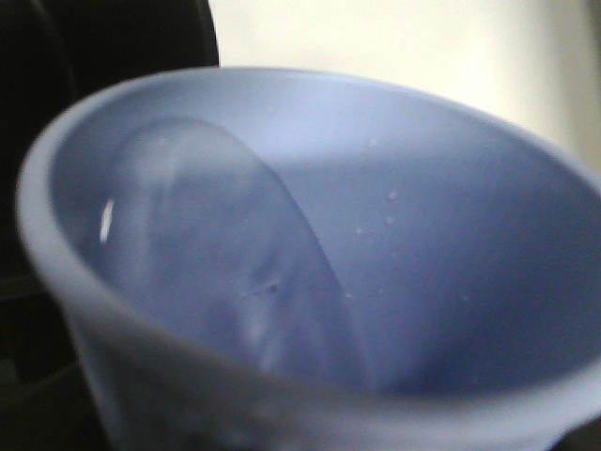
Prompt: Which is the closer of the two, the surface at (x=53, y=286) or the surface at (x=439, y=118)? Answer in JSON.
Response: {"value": "surface at (x=53, y=286)"}

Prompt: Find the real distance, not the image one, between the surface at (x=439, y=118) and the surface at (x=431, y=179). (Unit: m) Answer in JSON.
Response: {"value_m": 0.015}

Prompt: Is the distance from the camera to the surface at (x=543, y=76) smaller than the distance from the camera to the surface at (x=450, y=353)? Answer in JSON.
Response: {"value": false}

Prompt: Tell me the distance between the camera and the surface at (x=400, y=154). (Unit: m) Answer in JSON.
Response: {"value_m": 0.116}

